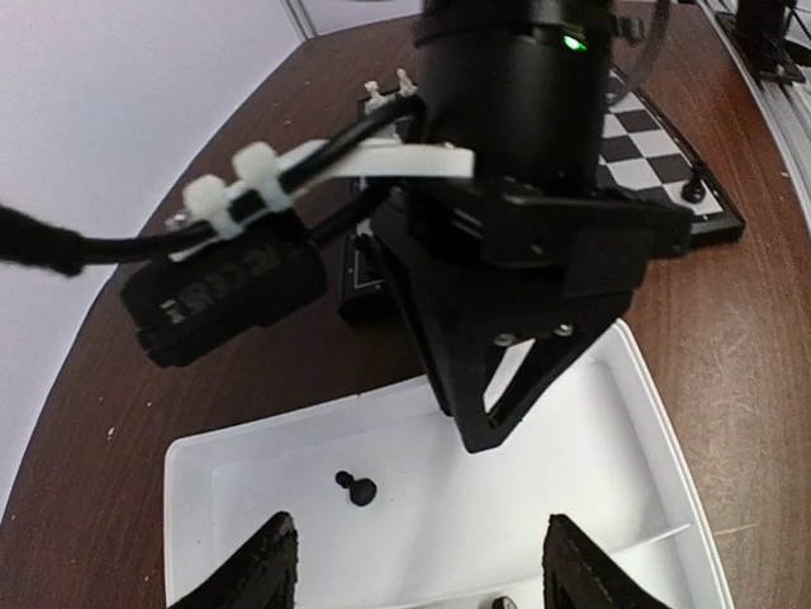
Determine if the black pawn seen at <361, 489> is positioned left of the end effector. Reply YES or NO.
YES
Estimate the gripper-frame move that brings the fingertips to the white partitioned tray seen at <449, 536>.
0.014m to the right, then 0.093m down, then 0.069m forward
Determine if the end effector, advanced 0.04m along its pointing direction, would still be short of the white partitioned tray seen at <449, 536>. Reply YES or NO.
YES
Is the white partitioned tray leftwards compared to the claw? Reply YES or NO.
NO
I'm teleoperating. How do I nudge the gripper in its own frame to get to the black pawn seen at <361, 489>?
0.031m to the left, then 0.085m down, then 0.094m forward
